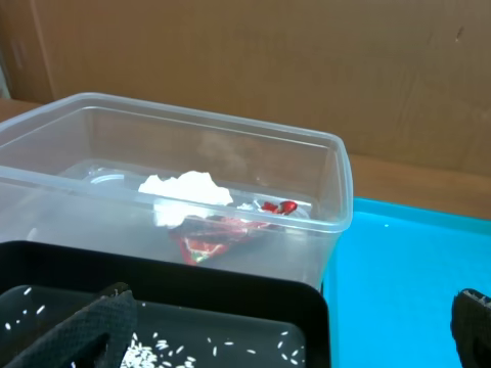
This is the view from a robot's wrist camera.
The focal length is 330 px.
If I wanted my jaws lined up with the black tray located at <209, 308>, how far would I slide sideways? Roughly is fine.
3 inches to the left.
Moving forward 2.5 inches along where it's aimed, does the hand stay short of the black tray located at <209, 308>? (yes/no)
Yes.
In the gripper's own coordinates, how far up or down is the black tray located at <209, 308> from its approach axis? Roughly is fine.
6 inches down.
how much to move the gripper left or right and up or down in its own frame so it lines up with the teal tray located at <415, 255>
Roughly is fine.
6 inches to the right, 7 inches down.
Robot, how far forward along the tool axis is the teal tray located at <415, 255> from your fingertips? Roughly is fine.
10 inches.
